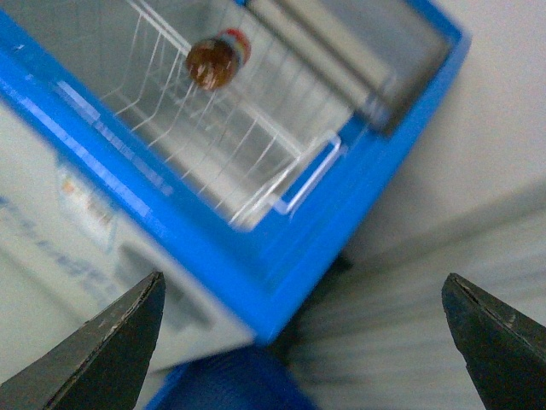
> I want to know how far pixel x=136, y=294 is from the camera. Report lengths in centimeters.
Around 8.5 centimeters
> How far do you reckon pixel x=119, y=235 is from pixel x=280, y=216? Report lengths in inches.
Around 5.9 inches
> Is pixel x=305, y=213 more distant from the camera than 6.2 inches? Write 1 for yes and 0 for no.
1
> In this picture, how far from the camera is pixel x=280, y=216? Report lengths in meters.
Around 0.337 meters
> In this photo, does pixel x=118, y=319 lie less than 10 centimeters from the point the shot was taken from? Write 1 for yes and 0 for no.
1
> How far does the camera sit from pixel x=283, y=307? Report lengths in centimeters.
Around 26.4 centimeters
